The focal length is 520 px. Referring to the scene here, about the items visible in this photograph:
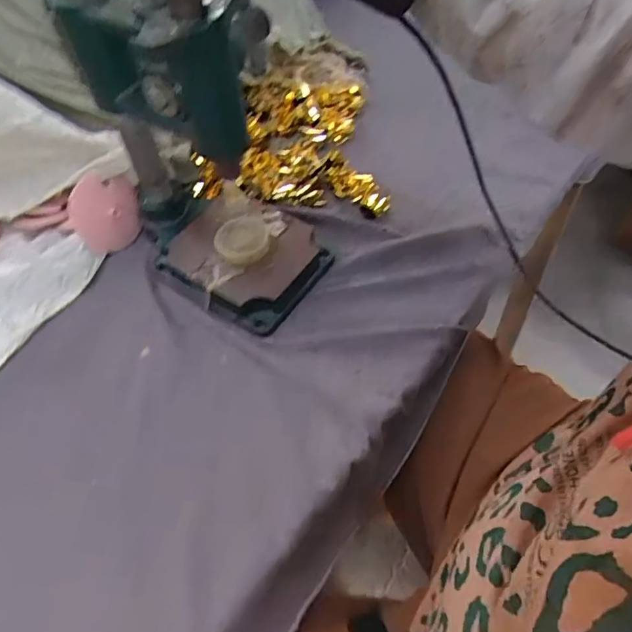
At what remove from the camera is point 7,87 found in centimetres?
50.0

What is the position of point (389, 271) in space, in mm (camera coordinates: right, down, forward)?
(71, -43, 501)

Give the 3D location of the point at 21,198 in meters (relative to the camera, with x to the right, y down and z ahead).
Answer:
(-0.305, -0.122, 0.545)

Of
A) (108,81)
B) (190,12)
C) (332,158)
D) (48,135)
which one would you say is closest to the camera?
(190,12)

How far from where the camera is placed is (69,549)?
41.9 centimetres

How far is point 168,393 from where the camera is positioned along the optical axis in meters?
0.46

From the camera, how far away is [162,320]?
0.49m

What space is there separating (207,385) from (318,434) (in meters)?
0.11

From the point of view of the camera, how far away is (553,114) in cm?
29.1

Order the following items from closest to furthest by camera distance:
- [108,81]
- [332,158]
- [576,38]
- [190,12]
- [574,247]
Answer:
[576,38] → [190,12] → [108,81] → [332,158] → [574,247]

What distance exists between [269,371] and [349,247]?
152mm

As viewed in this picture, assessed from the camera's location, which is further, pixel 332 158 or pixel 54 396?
pixel 332 158

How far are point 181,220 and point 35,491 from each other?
0.28 m

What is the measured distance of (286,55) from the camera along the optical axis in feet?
1.91

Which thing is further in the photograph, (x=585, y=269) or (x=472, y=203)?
(x=585, y=269)

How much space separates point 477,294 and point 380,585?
0.66 metres

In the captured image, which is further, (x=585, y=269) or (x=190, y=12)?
(x=585, y=269)

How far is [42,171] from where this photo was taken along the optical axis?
0.53 metres

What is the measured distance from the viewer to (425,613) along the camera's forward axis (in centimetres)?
42.7

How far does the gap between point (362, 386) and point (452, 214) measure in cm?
21.7

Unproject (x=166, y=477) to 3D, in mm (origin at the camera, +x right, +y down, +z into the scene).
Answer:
(-127, 137, 447)

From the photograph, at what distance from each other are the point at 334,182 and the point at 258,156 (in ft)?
0.33

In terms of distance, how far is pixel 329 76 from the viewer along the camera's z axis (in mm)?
616
